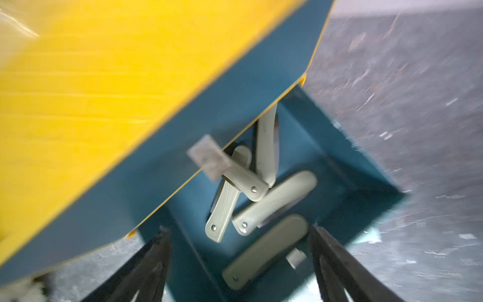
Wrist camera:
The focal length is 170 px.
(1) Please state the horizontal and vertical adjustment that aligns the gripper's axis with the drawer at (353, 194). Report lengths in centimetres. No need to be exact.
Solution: right: 12 centimetres / down: 3 centimetres
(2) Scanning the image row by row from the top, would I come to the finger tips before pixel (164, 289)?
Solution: yes
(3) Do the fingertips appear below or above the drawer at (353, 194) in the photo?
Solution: below
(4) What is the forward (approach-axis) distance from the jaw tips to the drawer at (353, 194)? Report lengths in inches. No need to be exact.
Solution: 3 inches
